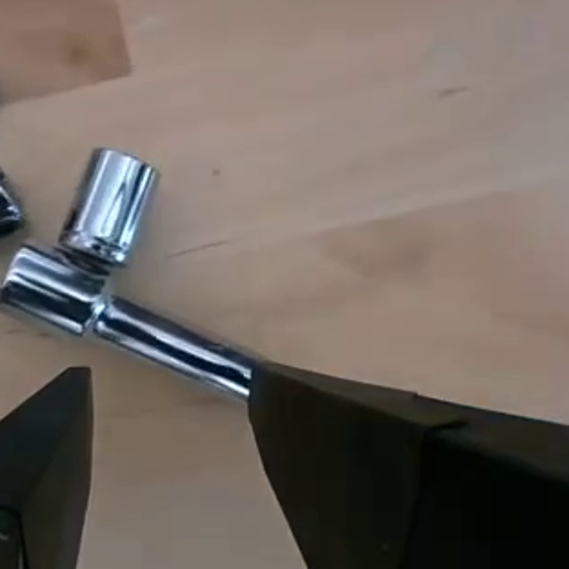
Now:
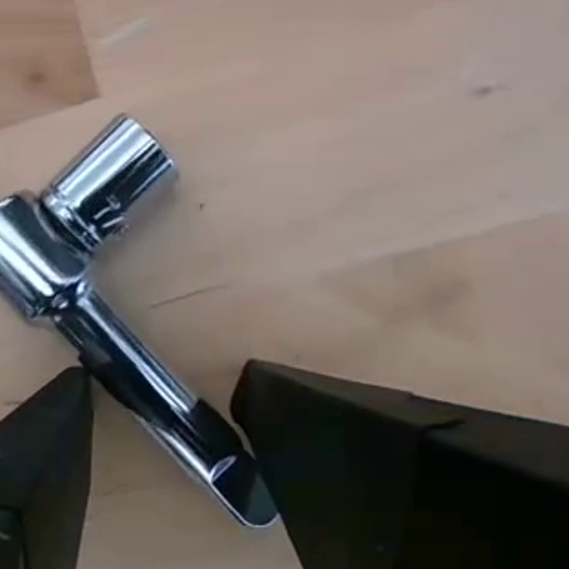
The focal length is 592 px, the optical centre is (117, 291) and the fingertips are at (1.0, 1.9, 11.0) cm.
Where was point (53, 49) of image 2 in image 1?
[92, 29]
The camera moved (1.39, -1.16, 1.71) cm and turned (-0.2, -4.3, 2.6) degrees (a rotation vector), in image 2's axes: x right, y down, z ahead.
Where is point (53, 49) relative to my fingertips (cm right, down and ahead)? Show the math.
Match in image 1: (92, 29)
Lens distortion: small
Without the rotation = (92, 29) rotated by (0.2, 4.3, -2.6) degrees = (125, 27)
Parallax in x = 125 − 53 = 72 px
Pixels from centre = 125 − 117 = 8 px
Depth = (focal length × move right − pixels from centre × move ahead) / parallax = (592 × 1.39 − 8 × 1.71) / 72 = (822.88 − 13.68) / 72 = 809.2 / 72 = 11.2 cm
Right of the camera = (x − centre x) × depth / focal length = (53 − 117) × 11.2 / 592 = -1.2 cm
Down from the camera = (y − centre y) × depth / focal length = (49 − 291) × 11.2 / 592 = -4.6 cm
From the fingertips = (right, down, depth) − fingertips = (-1.2, -4.6, 11.2) − (1.0, 1.9, 11.0) = (-2.2, -6.5, 0.2) cm
Between the fingers? no
